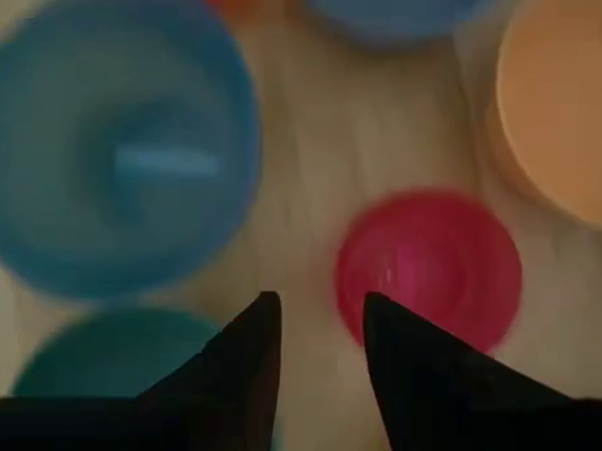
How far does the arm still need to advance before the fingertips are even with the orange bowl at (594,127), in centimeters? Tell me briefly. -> Close to 22.8 cm.
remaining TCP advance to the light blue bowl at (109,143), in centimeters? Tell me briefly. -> Roughly 18.3 cm ahead of the tips.
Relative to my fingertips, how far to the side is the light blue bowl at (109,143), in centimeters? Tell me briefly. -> Should be 12.8 cm left.
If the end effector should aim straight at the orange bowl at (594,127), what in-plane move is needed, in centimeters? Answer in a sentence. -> Go 21.9 cm right and 2.5 cm up.
